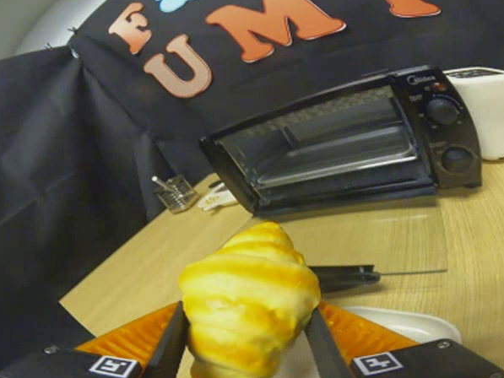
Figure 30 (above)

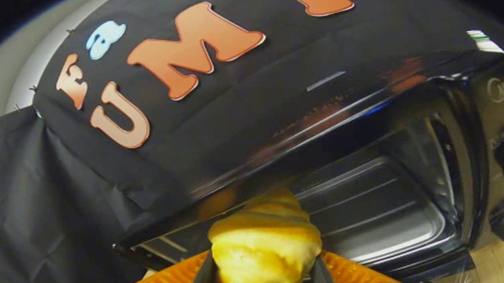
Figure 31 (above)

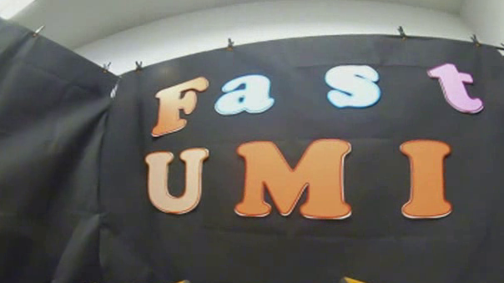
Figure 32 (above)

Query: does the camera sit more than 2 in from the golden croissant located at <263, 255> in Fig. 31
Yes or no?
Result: Yes
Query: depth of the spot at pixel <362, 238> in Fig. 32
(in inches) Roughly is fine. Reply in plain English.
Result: The spot at pixel <362, 238> in Fig. 32 sits 25 in from the camera.
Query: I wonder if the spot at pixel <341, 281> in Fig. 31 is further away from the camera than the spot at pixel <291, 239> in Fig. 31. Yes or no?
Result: No
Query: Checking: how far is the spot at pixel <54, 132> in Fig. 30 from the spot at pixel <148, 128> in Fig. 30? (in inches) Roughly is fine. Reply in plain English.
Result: Between the spot at pixel <54, 132> in Fig. 30 and the spot at pixel <148, 128> in Fig. 30, the distance is 16 in.
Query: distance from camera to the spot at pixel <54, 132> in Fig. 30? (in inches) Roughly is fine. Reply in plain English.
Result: The spot at pixel <54, 132> in Fig. 30 appears at a camera distance of 34 in.
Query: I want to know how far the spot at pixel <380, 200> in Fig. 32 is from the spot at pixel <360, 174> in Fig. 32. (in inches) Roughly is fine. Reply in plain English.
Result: As the crow flies, the spot at pixel <380, 200> in Fig. 32 to the spot at pixel <360, 174> in Fig. 32 is 3 in.
